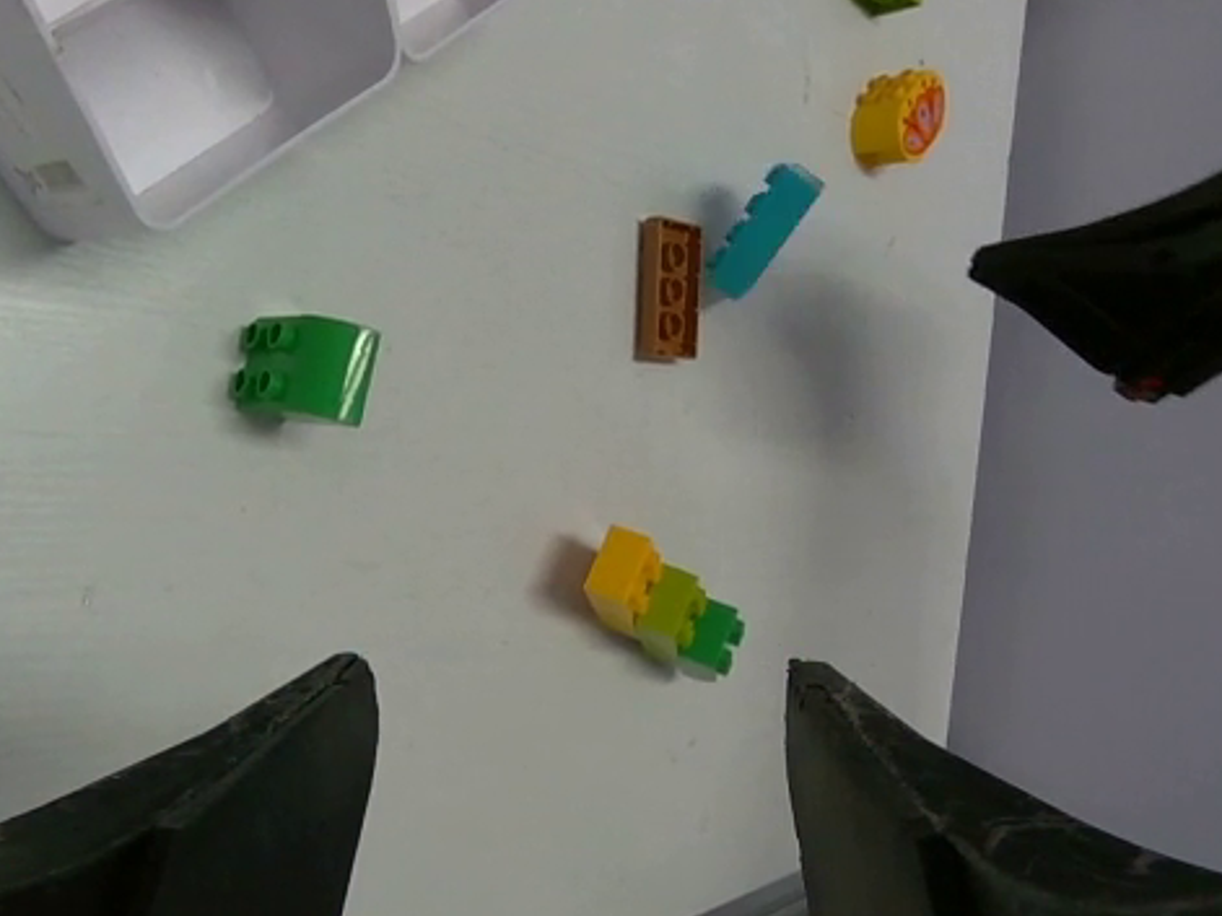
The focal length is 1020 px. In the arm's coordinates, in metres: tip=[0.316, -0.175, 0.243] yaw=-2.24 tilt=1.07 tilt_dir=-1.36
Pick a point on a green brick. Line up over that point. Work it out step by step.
Green brick: at (307, 364)
Spot straight below the gripper: (9, 550)
Error right in the picture: about 0.078 m
Error up in the picture: about 0.056 m
Picture right, in the arm's axes = (cos(yaw), sin(yaw)) = (cos(-2.24), sin(-2.24)) = (-0.620, -0.784)
Picture up, in the arm's axes = (-sin(yaw), cos(yaw)) = (0.784, -0.620)
Move = error right * picture right + error up * picture up = 0.078 * (-0.620, -0.784) + 0.056 * (0.784, -0.620) = (-0.004, -0.096) m
Goal = tip + move = (0.316, -0.175) + (-0.004, -0.096) = (0.312, -0.271) m
Distance to move = sqrt((-0.004)^2 + (-0.096)^2) = 0.096 m
Lined up before moving (within 0.02 m)? 0.096 >= 0.02, so no
